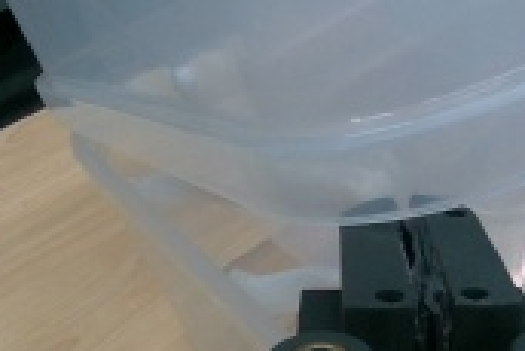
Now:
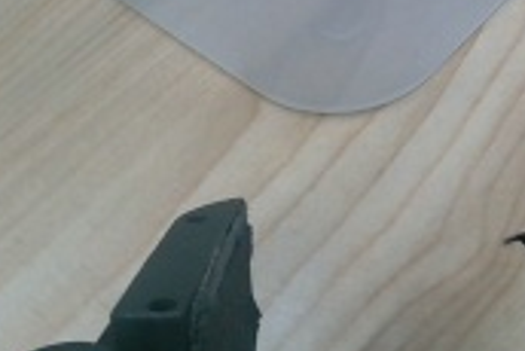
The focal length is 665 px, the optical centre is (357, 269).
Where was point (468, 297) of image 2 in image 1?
out of view
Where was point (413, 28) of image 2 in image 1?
out of view
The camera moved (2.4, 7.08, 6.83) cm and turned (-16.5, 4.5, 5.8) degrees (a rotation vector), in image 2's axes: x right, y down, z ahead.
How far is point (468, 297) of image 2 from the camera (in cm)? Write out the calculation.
In image 1: out of view, so can't triangulate
Estimated depth ≈ 13.4 cm
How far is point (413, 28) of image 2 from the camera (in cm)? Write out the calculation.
In image 1: out of view, so can't triangulate
Estimated depth ≈ 16.3 cm
